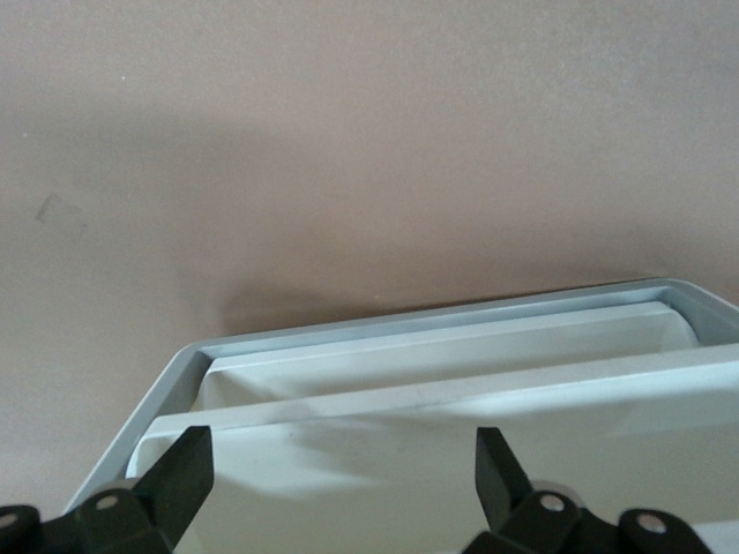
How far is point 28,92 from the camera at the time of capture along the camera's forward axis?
21.8cm

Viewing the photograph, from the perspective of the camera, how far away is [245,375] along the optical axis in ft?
0.80

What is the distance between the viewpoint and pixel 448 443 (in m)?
0.17

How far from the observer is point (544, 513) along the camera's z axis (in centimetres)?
10.0

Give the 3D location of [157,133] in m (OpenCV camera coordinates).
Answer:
(-0.109, -0.075, 0.224)

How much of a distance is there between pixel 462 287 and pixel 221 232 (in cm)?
13.7

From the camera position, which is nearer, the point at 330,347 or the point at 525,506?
the point at 525,506

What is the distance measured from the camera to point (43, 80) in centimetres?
21.5

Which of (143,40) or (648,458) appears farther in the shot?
(143,40)

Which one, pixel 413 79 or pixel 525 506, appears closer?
pixel 525 506

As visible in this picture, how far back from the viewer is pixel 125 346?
274mm

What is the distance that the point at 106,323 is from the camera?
0.879 ft

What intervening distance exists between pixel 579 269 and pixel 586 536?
17.7 cm

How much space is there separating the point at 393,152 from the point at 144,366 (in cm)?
20.1

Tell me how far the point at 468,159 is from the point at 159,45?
15.7 centimetres

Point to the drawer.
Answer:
(462,369)

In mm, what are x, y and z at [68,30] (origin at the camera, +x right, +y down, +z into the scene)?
(-142, -117, 207)

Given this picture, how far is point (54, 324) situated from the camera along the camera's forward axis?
0.27 meters
